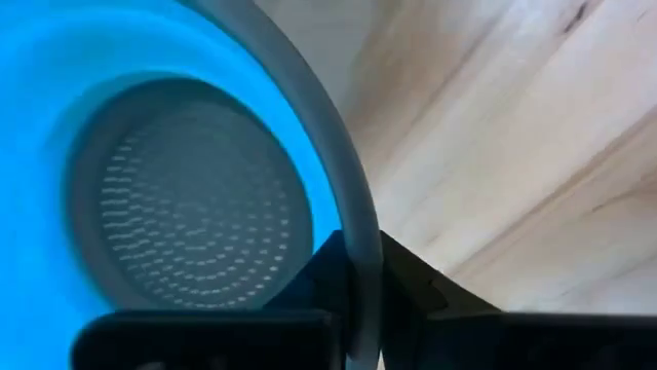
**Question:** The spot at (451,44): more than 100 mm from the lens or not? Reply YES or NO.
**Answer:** YES

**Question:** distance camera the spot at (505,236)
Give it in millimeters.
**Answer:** about 174 mm

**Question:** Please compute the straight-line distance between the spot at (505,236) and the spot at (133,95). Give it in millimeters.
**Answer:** about 189 mm

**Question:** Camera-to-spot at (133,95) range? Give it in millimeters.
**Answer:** about 138 mm

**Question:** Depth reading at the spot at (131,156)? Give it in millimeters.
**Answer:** about 147 mm

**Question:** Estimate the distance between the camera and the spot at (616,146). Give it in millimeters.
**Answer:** about 143 mm

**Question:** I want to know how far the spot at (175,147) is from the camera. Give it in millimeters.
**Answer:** about 142 mm

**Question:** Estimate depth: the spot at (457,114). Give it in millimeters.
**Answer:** about 146 mm

